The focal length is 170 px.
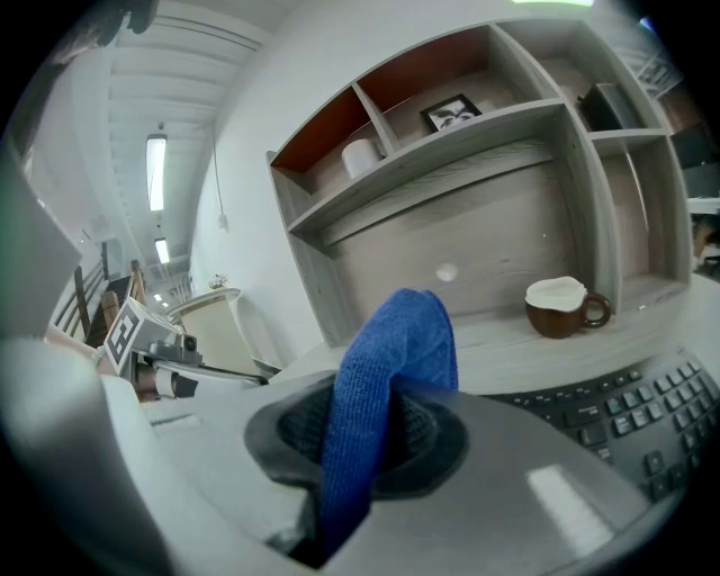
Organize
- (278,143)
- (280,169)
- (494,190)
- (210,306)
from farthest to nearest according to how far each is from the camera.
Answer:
1. (210,306)
2. (278,143)
3. (280,169)
4. (494,190)

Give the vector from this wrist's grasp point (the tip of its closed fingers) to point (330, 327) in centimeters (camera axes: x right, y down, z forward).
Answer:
(-7.9, 5.8, 35.0)

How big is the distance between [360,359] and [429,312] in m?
0.051

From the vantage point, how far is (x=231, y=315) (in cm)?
82.6

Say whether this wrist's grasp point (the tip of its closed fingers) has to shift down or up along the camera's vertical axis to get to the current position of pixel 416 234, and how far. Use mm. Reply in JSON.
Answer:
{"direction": "up", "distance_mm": 179}

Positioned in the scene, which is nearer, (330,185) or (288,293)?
(330,185)

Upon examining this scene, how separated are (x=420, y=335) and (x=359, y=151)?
36.4 cm

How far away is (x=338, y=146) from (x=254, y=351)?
170.3 cm

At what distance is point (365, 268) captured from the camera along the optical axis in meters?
0.476

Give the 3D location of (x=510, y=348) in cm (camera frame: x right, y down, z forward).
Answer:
(22.4, 9.1, 19.9)

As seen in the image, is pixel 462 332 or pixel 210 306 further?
pixel 210 306

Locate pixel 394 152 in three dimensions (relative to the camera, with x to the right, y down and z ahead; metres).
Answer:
(0.054, -0.221, 0.230)

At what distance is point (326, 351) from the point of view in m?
0.438

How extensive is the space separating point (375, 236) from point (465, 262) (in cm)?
23.0

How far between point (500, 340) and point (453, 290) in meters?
0.166

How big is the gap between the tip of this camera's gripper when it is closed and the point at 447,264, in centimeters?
34.6

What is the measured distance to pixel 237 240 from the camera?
1.007 meters

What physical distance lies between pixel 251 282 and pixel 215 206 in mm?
922

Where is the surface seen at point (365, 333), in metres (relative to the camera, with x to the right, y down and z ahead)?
(0.002, 0.026, 0.093)

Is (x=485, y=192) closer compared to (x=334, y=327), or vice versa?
(x=485, y=192)

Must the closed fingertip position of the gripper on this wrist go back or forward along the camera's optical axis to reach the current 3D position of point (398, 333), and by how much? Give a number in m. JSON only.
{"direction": "back", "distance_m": 0.019}

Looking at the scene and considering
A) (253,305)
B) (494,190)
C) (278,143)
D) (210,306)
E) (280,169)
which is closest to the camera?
(494,190)

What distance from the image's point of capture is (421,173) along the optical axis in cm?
30.6

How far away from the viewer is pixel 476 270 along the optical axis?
0.334 m

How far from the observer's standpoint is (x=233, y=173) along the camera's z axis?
0.870m

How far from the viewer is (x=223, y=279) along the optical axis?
3.384ft

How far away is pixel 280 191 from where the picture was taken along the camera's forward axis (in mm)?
404
